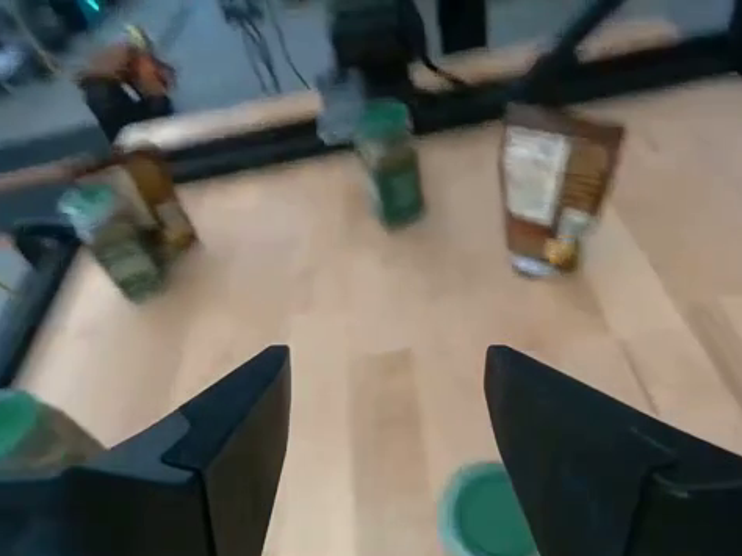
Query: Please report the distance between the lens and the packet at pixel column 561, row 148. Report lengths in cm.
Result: About 34.0 cm.
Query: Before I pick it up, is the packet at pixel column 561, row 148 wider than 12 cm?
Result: No.
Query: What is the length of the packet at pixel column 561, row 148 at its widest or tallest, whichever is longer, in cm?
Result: About 12.1 cm.
